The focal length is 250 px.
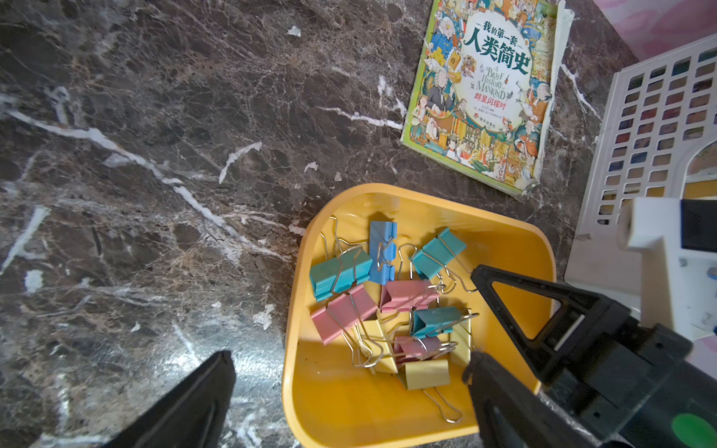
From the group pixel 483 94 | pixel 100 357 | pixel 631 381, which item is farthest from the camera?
pixel 483 94

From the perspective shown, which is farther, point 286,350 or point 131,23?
point 131,23

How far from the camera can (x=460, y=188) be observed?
27.3 centimetres

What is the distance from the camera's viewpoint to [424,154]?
9.85 inches

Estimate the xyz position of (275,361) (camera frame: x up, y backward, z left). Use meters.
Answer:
(-0.104, -0.202, 0.060)

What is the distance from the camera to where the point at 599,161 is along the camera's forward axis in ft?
1.193

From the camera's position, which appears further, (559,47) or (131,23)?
(559,47)

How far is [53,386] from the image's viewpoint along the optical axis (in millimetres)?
152

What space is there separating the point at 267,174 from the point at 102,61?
0.116 metres

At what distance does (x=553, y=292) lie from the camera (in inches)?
6.72

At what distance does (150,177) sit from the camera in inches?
6.63

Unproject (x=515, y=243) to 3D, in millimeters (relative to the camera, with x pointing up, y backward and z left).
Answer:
(-19, -252, -167)

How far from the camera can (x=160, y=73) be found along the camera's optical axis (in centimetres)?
16.9

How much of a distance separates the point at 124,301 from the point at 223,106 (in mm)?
141

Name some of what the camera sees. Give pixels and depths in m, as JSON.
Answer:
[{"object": "box floor", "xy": [349, 407], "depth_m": 0.186}]

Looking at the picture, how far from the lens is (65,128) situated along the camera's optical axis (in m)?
0.152

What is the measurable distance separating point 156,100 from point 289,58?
99 mm

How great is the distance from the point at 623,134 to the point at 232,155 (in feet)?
1.652
